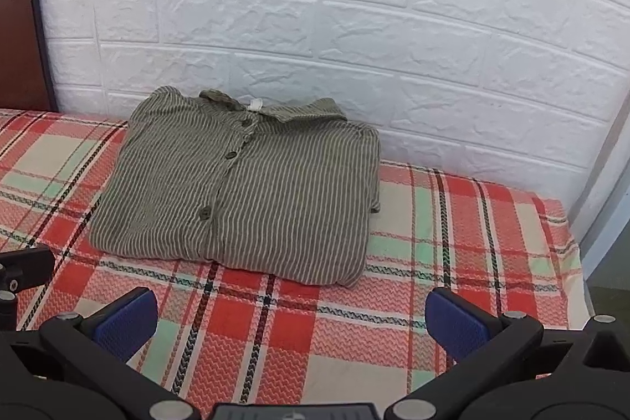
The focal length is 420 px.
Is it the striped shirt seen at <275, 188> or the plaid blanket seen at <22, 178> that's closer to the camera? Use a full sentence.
In the comparison between the striped shirt seen at <275, 188> and the plaid blanket seen at <22, 178>, the closer to the camera is the striped shirt.
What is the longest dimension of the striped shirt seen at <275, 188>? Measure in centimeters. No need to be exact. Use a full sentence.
The longest measurement of the striped shirt seen at <275, 188> is around 25cm.
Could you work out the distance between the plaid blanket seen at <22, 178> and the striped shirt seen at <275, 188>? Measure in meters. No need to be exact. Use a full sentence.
The vector from the plaid blanket seen at <22, 178> to the striped shirt seen at <275, 188> has a length of 0.33m.
